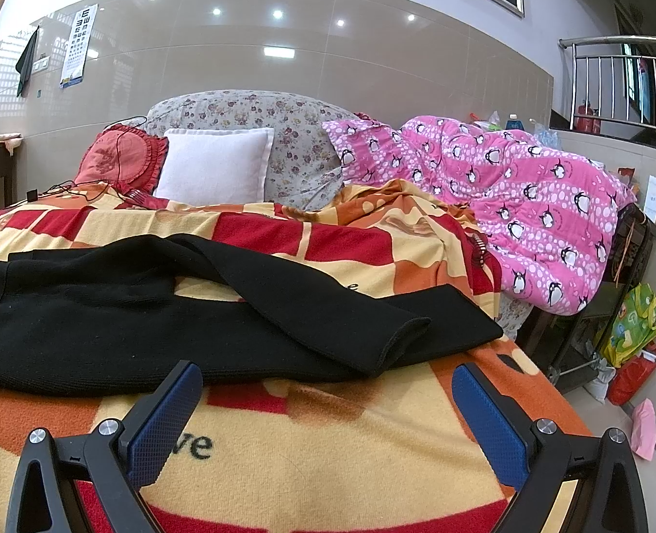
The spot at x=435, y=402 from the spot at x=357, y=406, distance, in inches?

2.7 inches

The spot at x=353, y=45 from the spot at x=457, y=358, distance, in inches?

59.5 inches

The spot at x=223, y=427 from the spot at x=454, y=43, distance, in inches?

75.5 inches

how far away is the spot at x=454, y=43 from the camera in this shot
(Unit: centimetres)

123.8 centimetres

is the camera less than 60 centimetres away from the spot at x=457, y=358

yes

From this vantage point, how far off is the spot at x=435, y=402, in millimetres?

199 millimetres

